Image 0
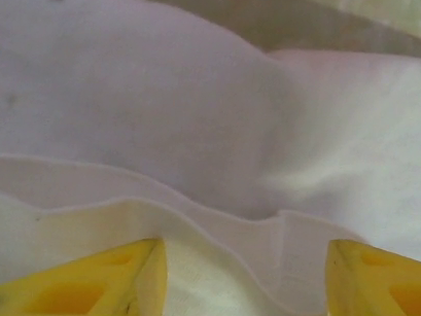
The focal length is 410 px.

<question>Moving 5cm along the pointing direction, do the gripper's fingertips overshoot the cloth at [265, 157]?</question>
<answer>Yes</answer>
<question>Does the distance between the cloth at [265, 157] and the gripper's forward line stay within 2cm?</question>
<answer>Yes</answer>
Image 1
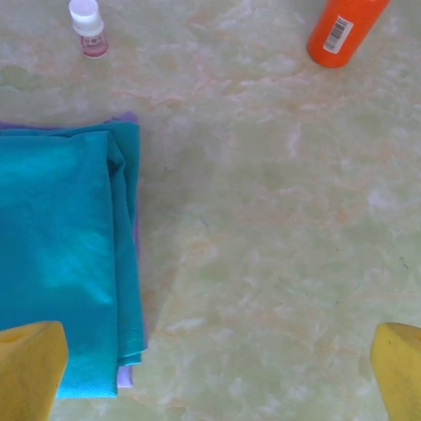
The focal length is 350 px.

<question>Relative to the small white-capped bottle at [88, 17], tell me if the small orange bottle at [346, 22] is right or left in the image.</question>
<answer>Right</answer>
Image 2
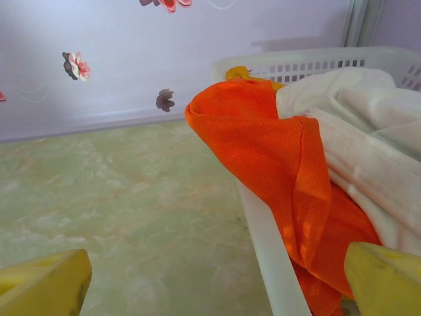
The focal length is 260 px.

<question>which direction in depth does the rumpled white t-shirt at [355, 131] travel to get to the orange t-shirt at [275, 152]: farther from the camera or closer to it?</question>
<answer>Closer</answer>
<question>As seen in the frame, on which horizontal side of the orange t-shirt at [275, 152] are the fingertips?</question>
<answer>Left</answer>
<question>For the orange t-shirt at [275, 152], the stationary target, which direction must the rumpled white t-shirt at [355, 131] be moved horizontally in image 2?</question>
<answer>Left</answer>
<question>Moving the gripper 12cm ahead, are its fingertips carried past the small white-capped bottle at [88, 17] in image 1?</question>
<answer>No</answer>
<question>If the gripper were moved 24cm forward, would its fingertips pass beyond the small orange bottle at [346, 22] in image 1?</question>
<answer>No</answer>
